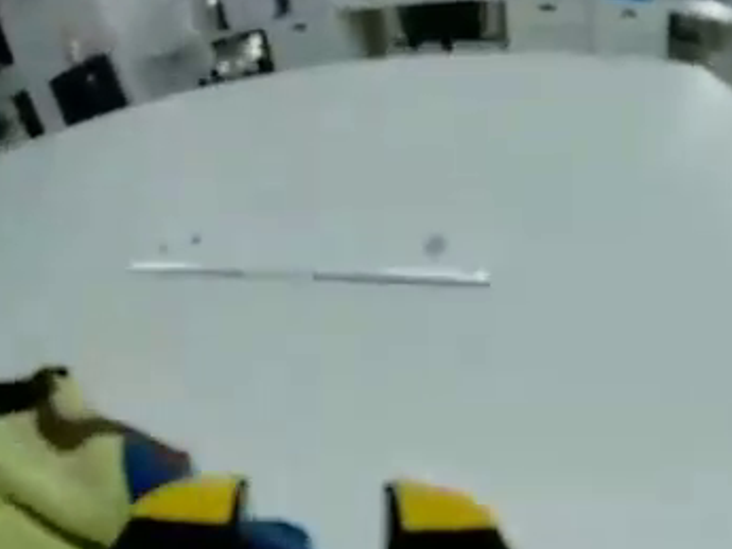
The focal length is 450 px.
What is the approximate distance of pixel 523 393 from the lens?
0.689ft

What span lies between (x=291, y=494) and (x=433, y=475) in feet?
0.214

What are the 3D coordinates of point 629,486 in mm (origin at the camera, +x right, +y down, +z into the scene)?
(121, 93, 158)

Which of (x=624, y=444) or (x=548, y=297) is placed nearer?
(x=624, y=444)

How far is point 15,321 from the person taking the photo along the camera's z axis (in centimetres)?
32.8

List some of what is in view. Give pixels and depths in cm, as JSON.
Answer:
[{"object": "template", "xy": [308, 274], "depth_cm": 31.1}]

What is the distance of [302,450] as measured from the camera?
0.204m

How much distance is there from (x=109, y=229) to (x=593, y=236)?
1.536ft

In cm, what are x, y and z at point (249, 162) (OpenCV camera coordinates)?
(-13.4, -13.2, 49.5)

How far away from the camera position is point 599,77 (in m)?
0.570

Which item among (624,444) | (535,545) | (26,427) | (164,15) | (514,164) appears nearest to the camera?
(535,545)

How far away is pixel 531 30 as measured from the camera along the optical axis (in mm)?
1735

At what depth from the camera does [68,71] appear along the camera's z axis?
6.348 ft

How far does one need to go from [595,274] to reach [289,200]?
26.9cm

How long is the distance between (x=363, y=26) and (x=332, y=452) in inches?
96.25

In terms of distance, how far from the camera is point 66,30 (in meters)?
1.958

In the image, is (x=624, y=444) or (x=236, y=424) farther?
(x=236, y=424)

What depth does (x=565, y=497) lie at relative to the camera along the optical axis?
0.163 meters
